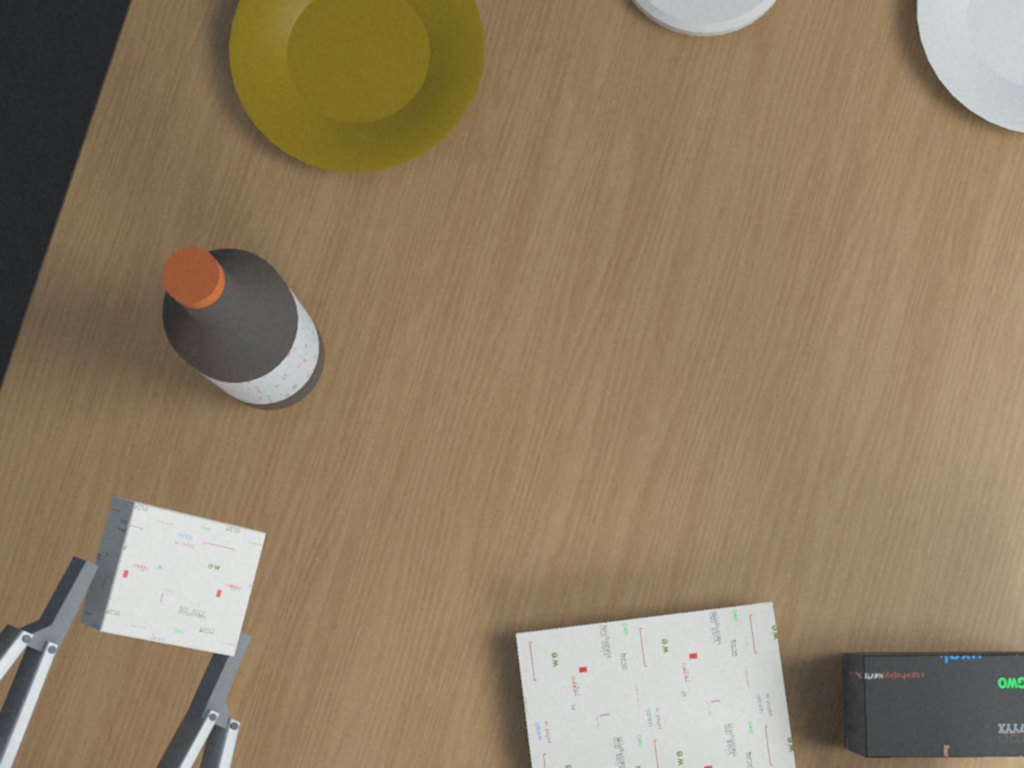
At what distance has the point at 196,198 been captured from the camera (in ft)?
4.059

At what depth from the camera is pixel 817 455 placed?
1.213 m

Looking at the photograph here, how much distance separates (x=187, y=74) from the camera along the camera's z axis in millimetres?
1249

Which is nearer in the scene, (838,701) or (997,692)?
(997,692)

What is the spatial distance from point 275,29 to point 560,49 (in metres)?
0.202

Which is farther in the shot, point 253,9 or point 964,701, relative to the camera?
point 253,9

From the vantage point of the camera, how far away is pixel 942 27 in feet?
4.063

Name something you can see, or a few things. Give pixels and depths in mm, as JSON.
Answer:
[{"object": "plate", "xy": [356, 76], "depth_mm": 1244}]

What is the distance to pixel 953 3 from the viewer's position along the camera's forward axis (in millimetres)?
1244

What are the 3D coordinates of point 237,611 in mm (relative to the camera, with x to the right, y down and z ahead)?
(-150, 124, 962)

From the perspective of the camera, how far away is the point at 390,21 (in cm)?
124.9

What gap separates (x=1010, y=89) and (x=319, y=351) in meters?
0.517

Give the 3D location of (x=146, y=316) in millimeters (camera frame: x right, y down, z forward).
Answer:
(-254, -47, 1227)

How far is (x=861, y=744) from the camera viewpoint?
3.703 ft

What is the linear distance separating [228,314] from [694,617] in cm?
39.3

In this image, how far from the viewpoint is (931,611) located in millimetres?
1200

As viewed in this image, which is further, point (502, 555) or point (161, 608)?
point (502, 555)

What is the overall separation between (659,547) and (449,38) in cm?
38.5
